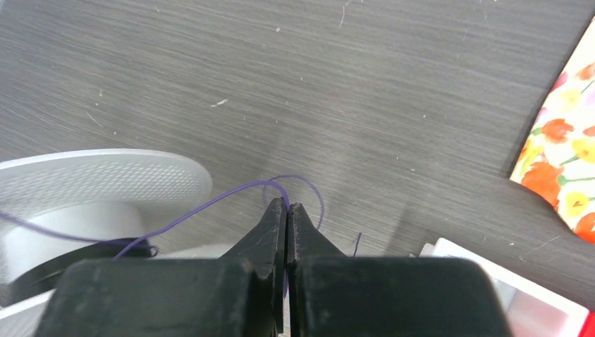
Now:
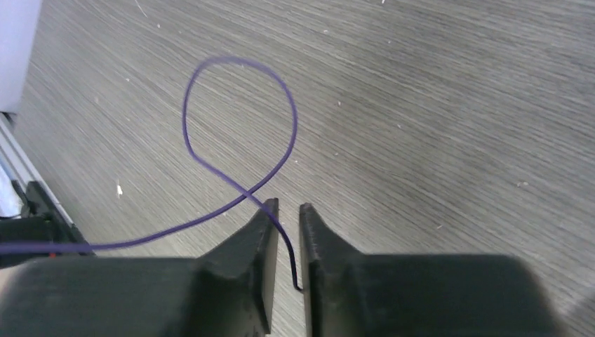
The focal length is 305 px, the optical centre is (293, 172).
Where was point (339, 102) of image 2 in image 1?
[262, 175]
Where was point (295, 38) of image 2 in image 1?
[228, 141]
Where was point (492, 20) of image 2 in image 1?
[327, 131]
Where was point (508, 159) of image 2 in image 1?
[346, 193]
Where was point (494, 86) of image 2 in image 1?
[334, 160]
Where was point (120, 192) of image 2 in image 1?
hidden
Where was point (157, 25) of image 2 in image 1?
[113, 132]
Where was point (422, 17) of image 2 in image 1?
[297, 130]
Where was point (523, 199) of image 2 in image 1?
[356, 209]
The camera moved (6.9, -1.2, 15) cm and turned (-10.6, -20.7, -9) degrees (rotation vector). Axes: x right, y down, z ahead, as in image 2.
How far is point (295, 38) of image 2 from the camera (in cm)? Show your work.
Match in image 1: (228, 141)
Lens distortion: small
Corrected for the turn = (228, 141) rotated by (10.6, 20.7, 9) degrees = (349, 81)
Disparity in x = 349 - 295 = 54 px
Pixels from centre = 349 - 293 = 56 px
Depth = (focal length · move right - pixels from centre · move ahead) / disparity = (305 · 6.9 - 56 · 15) / 54 = (2104.5 - 840) / 54 = 1264.5 / 54 = 23.4 cm
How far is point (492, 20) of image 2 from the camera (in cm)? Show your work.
Match in image 1: (327, 131)
Lens distortion: small
Corrected for the turn = (327, 131) rotated by (10.6, 20.7, 9) degrees = (466, 79)
Disparity in y = 79 - 20 = 59 px
Pixels from centre = 79 - 172 = -93 px
Depth = (focal length · move down - pixels from centre · move ahead) / disparity = (305 · (-1.2) - (-93) · 15) / 59 = (-366 - (-1395)) / 59 = 1029 / 59 = 17.4 cm
